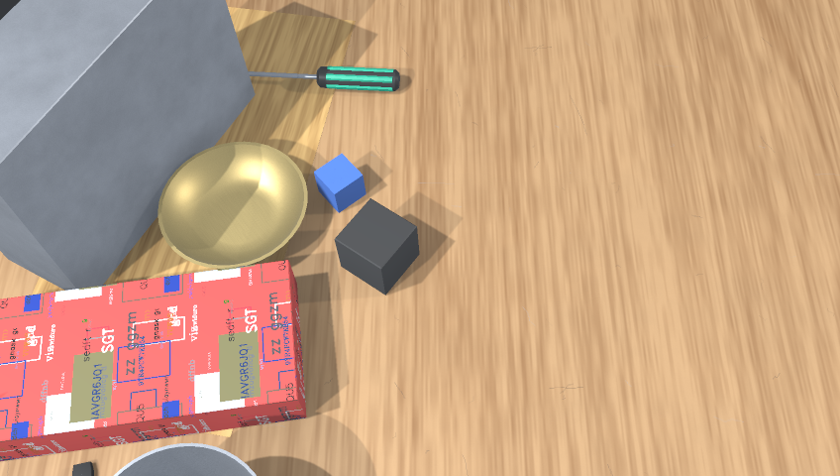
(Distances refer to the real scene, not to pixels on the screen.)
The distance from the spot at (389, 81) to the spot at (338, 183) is 13 centimeters.
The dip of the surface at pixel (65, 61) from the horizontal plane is 0 deg.
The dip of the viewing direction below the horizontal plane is 60 deg.
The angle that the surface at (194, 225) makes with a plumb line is 63 deg.
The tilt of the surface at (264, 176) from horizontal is 36 deg.
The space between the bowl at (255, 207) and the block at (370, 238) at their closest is 4 centimeters.
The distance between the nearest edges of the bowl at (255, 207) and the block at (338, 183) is 1 centimeter.
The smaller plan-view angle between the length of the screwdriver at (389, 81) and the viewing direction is 80 deg.
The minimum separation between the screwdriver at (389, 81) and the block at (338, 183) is 9 centimeters.
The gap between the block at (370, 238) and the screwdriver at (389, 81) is 14 centimeters.
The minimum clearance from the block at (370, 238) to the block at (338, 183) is 3 centimeters.
